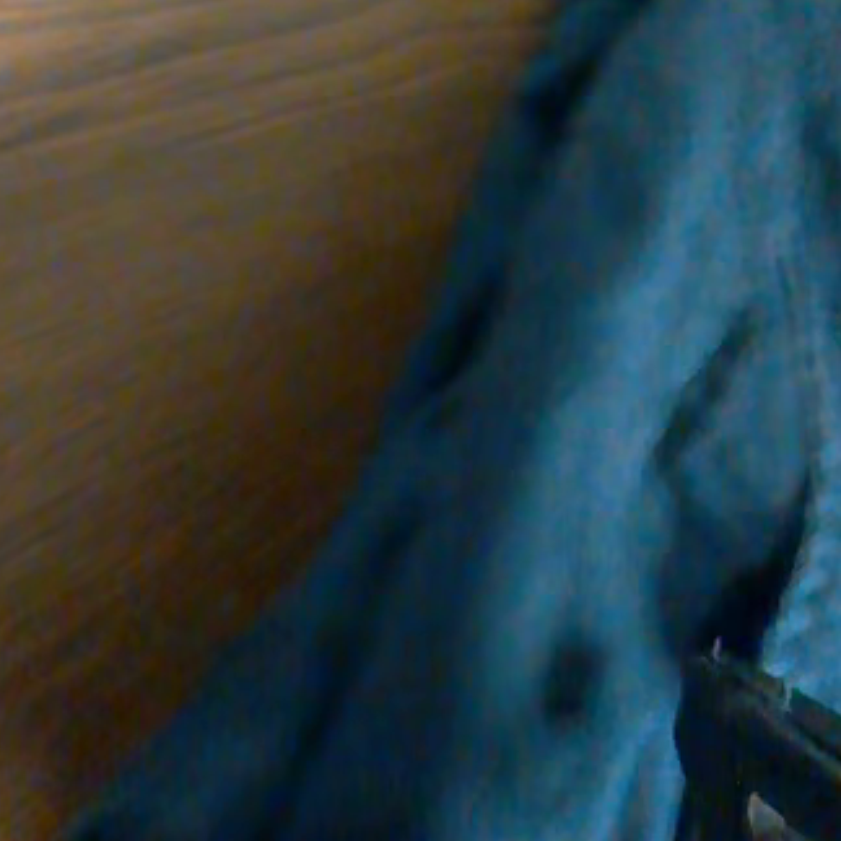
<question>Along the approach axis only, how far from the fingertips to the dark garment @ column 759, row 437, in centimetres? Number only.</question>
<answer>4.1</answer>
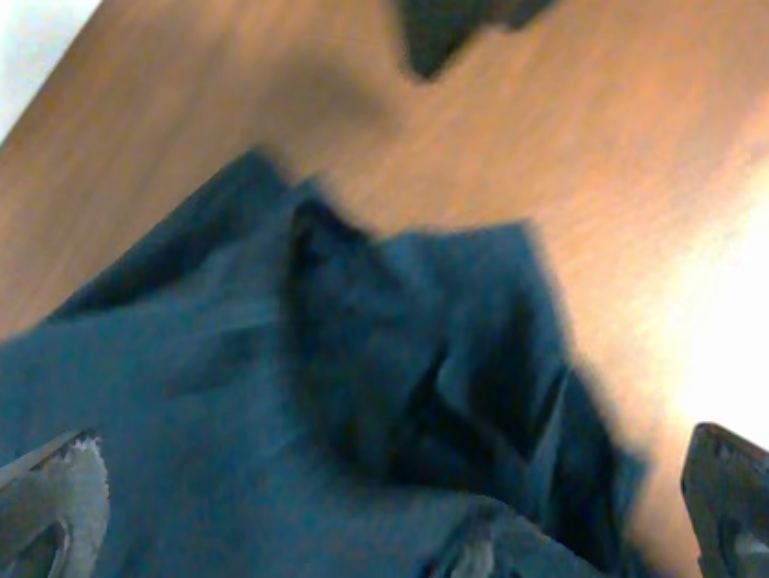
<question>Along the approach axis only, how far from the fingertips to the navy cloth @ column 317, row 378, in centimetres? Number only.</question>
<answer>16.9</answer>
